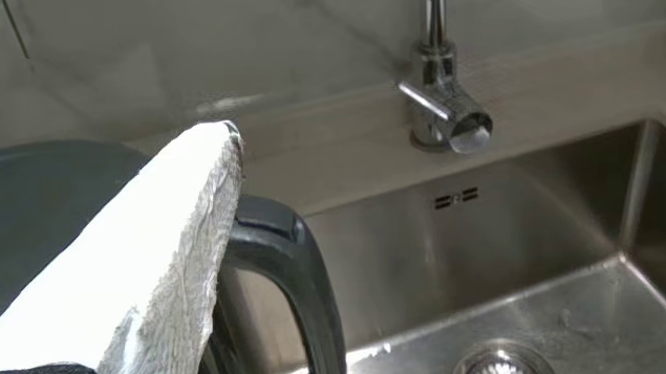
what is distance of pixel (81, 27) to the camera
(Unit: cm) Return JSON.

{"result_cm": 59.1}

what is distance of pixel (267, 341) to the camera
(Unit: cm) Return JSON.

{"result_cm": 69.3}

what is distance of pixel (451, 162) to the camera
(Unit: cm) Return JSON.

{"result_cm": 68.8}

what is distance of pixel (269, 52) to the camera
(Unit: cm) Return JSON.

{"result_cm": 65.6}

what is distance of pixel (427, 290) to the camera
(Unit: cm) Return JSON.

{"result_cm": 75.6}

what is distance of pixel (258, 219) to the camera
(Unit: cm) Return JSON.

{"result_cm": 29.4}

